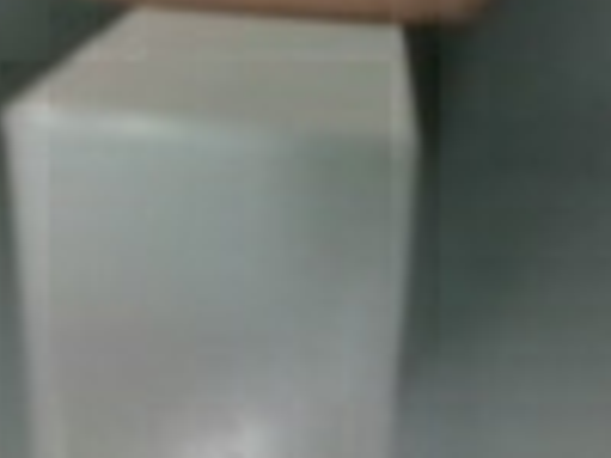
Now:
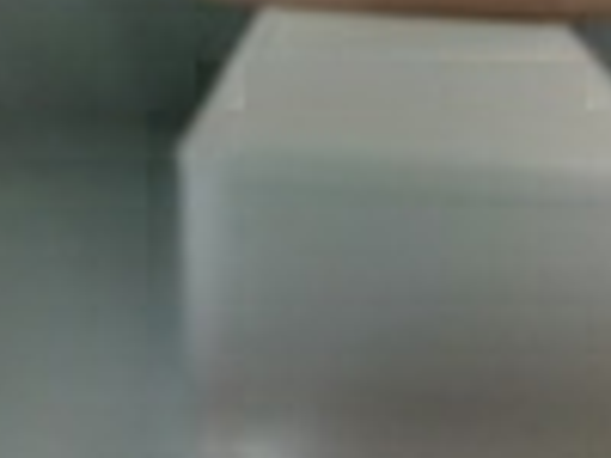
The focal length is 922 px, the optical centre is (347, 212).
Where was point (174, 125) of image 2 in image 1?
hidden
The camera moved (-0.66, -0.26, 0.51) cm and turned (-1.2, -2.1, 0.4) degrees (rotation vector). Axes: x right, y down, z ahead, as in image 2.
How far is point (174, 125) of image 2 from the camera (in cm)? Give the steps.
Same point in image 1: hidden, so can't triangulate
Depth by eye ≈ 11.3 cm
